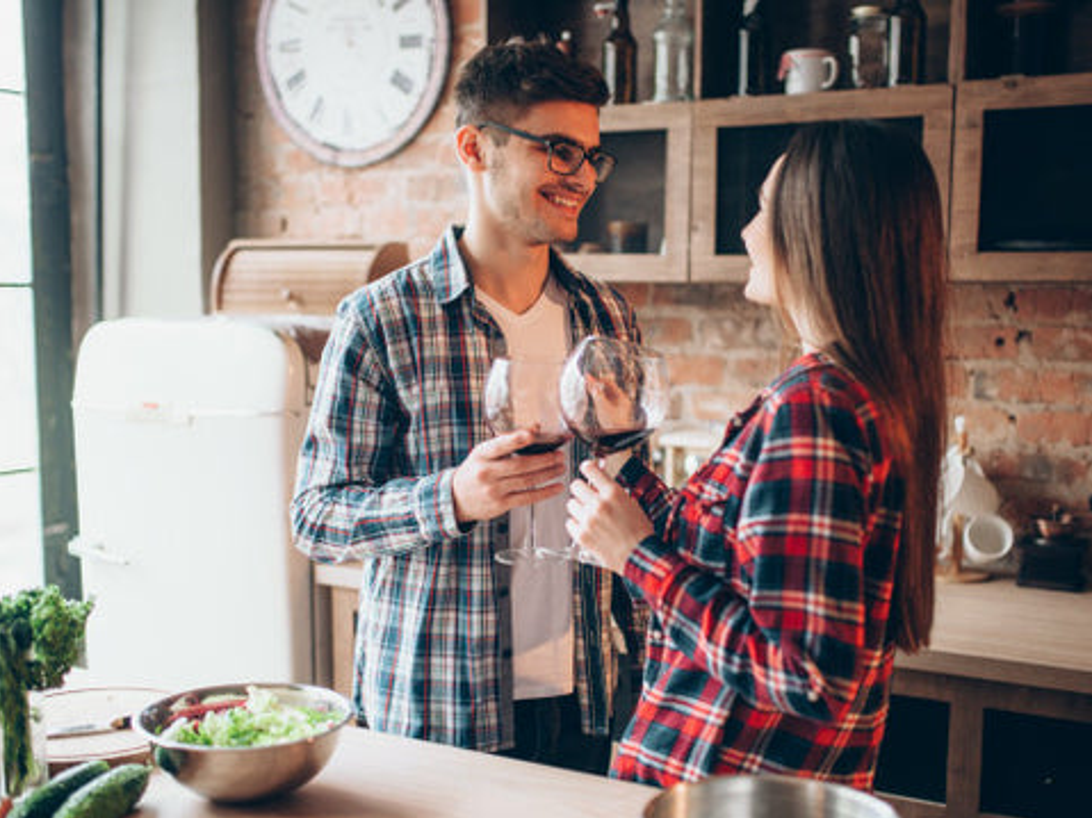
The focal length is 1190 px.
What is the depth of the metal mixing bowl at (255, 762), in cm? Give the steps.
Opposite edges: (133, 727), (352, 718)
Actual size: about 23.4 cm
Size in pixels = sqrt((352 - 133)^2 + (727 - 718)^2) = 219 px
Distance from the camera = focal length * actual size / size in pixels = 1190 * 23.4 / 219 = 127.2 cm
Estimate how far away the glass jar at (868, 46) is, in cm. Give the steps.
Opposite edges: (868, 5), (868, 88)
Actual size: about 18.4 cm
Size in pixels = 88 - 5 = 83 px
Distance from the camera = focal length * actual size / size in pixels = 1190 * 18.4 / 83 = 263.8 cm
